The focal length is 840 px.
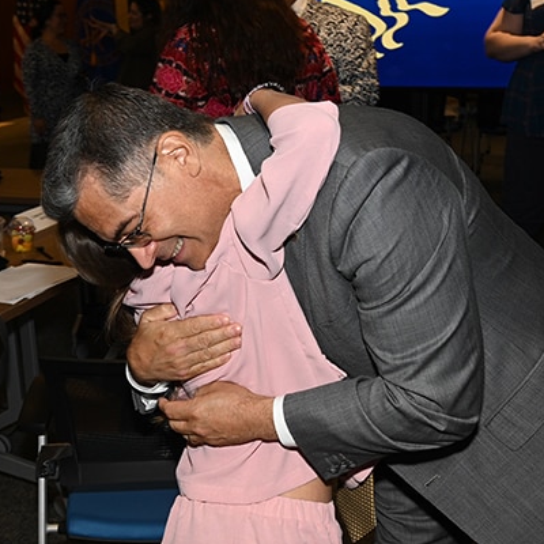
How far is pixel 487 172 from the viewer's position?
25.1 feet

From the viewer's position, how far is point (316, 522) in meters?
1.10

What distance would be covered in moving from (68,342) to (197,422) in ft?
9.28

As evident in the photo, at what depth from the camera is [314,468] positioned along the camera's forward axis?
1041 millimetres

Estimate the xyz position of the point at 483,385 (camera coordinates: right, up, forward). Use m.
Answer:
(0.26, -0.14, 1.04)

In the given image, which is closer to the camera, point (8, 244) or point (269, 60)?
point (269, 60)

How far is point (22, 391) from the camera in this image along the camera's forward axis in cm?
296

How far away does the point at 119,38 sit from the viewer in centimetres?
633

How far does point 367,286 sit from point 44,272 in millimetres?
1719

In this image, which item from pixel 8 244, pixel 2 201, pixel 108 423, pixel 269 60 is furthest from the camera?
pixel 2 201

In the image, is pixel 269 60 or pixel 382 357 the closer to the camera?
pixel 382 357

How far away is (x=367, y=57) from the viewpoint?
9.55ft

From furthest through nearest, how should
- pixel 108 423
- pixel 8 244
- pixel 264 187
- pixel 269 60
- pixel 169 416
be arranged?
pixel 8 244, pixel 269 60, pixel 108 423, pixel 169 416, pixel 264 187

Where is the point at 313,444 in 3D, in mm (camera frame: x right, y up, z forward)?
(50, -207, 1011)

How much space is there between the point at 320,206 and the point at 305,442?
0.29 metres

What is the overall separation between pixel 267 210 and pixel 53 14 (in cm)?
466

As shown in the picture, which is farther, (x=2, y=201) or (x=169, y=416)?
(x=2, y=201)

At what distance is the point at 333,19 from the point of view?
9.46ft

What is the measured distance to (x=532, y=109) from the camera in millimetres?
3073

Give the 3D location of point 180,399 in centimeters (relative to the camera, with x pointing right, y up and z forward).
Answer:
(-13, -17, 115)

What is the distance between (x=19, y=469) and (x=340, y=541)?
171cm

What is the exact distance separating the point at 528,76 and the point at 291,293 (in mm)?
2386

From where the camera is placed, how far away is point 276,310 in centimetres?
105
